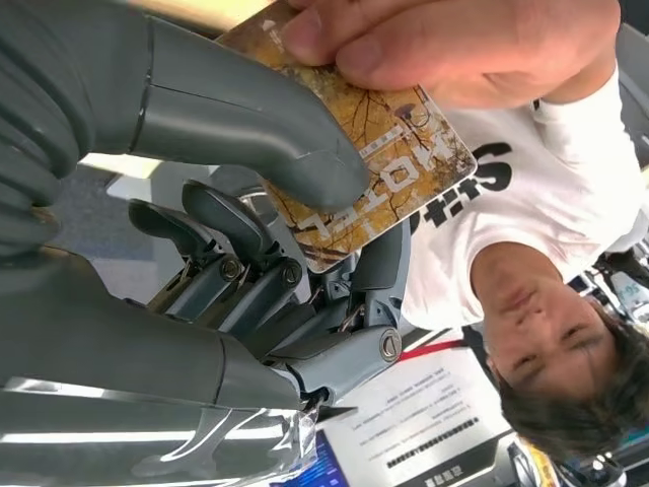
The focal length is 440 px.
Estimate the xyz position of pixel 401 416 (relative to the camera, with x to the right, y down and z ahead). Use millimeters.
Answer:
(1079, 2422, 6003)

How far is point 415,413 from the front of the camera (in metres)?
5.923

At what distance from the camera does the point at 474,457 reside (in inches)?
214.12

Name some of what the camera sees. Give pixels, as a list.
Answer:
- brown-gold hotel key card (378, 171)

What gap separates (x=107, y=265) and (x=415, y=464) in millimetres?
5341

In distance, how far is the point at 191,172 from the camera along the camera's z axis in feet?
4.842

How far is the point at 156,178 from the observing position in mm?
1381

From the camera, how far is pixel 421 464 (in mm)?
5721

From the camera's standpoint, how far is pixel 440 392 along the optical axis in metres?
5.831

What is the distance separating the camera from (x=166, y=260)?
4.311 feet

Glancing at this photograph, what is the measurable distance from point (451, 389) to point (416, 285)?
219.19 inches

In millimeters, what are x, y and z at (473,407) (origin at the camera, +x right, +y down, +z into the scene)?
(1968, 2167, 5589)

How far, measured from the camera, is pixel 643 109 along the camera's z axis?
2.176 meters
